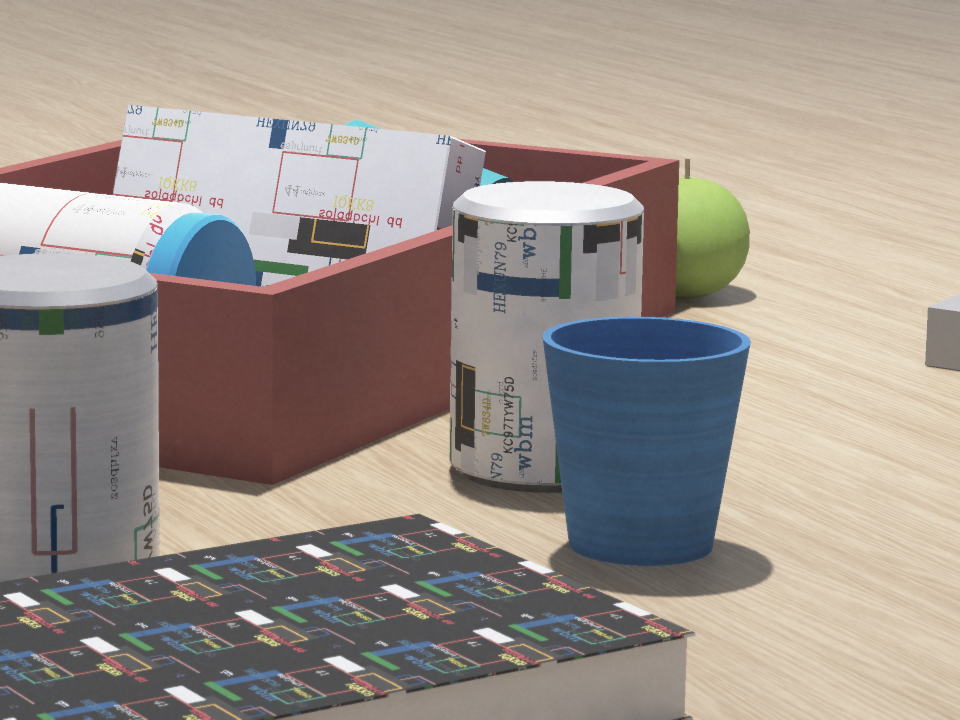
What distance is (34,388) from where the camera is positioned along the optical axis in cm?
103.1

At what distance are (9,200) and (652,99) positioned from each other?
3.145 feet

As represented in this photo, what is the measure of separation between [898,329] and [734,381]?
0.418 meters

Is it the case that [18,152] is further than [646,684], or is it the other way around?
[18,152]

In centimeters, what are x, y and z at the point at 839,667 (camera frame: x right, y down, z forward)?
(11.5, 9.9, 101.2)

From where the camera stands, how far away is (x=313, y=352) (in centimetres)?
123.5

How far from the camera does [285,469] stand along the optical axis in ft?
4.023

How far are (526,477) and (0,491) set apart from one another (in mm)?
243

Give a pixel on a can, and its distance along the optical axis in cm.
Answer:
(519, 295), 119.4 cm

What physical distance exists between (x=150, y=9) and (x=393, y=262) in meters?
1.520

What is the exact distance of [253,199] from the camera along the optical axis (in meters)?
1.443

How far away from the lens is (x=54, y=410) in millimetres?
1033

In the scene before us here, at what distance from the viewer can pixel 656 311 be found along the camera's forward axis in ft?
5.012

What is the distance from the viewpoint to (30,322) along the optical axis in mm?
1026

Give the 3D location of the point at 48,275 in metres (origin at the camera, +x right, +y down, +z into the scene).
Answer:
(-0.144, -0.028, 1.054)

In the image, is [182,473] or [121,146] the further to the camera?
[121,146]

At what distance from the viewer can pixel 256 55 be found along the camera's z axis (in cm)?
246.8
